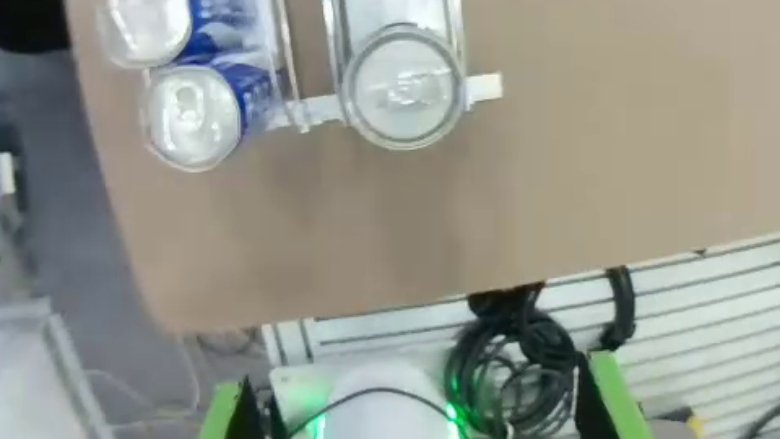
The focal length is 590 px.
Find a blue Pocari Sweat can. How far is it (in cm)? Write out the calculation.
Pixel: (205, 106)
Opposite edges: (197, 58), (223, 159)
Apparent span = √((223 - 197)² + (159 - 58)²) = 104 px
Physical span ≈ 5.0 cm
Distance from the camera = focal length · physical span / apparent span = 590 · 5.0 / 104 = 28.4 cm
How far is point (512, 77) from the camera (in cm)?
40.0
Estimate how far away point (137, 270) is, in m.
0.445
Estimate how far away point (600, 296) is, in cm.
61.5
